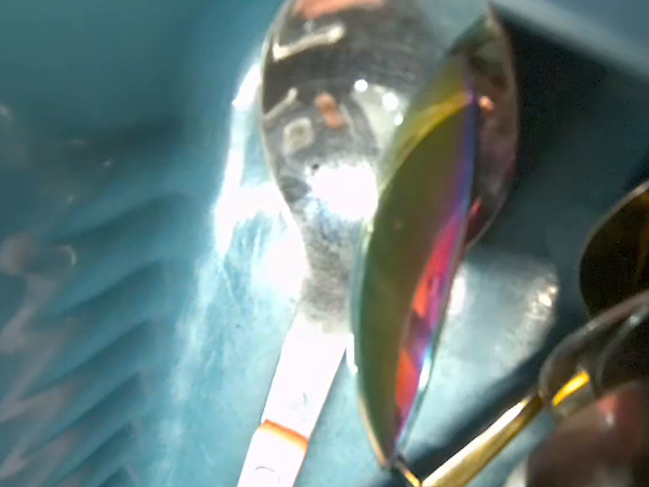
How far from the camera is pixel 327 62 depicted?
0.086 meters

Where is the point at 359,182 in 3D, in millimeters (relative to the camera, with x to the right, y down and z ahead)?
(6, -9, 92)

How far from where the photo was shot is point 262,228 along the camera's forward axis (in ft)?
0.383

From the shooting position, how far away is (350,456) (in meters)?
0.130

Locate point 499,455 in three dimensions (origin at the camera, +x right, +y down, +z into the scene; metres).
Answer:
(0.035, 0.039, 0.111)

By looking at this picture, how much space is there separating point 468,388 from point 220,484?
77 mm

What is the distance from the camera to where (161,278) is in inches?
5.00

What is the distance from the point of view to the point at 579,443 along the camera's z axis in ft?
0.287

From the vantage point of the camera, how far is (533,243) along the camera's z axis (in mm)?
95

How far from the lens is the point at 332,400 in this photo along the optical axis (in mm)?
123

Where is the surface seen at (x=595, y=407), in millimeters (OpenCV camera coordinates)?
(44, 25, 86)

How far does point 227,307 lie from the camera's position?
130mm

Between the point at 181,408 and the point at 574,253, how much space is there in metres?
0.102

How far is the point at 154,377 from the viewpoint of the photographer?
0.471 feet

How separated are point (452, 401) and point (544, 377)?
0.027 m

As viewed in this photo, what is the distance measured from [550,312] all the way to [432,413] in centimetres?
3.4
